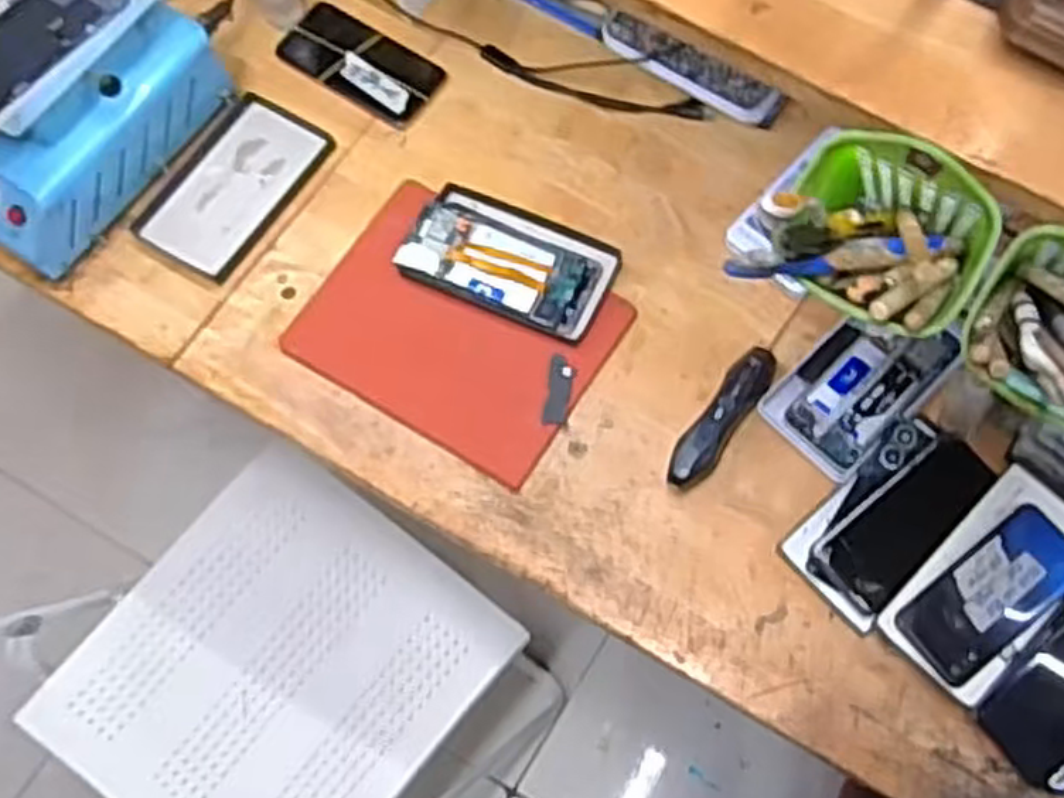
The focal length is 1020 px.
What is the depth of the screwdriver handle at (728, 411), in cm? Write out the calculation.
Opposite edges: (767, 349), (673, 489)
Actual size ≈ 14.2 cm
Apparent size = √((767 − 673)² + (489 − 349)²) = 169 px
Distance from the camera = focal length × actual size / apparent size = 1020 × 14.2 / 169 = 85.7 cm
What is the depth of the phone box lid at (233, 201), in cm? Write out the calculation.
Opposite edges: (294, 117), (172, 264)
Actual size ≈ 17.4 cm
Apparent size = √((294 − 172)² + (264 − 117)²) = 191 px
Distance from the camera = focal length × actual size / apparent size = 1020 × 17.4 / 191 = 92.9 cm
